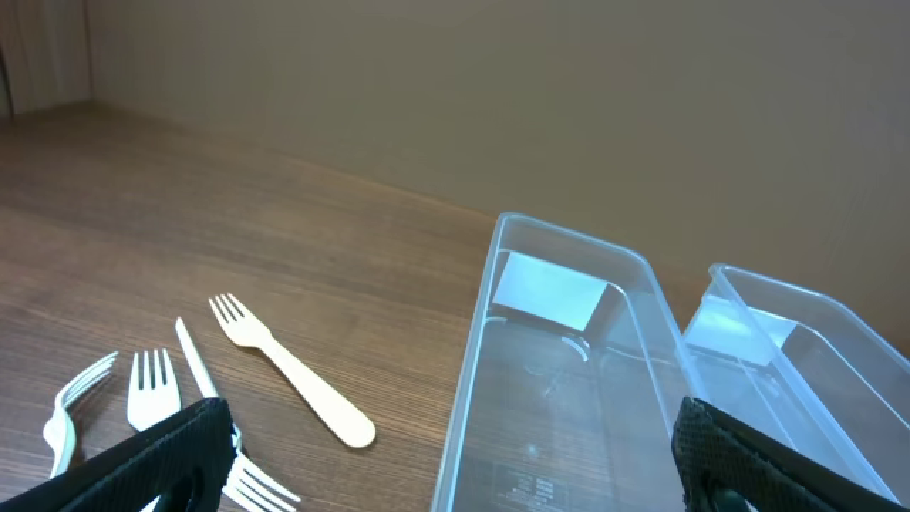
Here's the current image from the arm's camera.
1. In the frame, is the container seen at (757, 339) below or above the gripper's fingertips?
above
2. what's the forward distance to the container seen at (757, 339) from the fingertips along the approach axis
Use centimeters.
22.8
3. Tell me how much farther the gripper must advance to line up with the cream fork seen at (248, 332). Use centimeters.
20.1
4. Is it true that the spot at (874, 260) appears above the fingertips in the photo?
yes
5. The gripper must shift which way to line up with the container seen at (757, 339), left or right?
right
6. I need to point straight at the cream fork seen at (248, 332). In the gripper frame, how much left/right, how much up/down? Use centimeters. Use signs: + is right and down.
[-14.9, 12.1]
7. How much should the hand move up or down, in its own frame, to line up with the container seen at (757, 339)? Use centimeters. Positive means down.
14.7
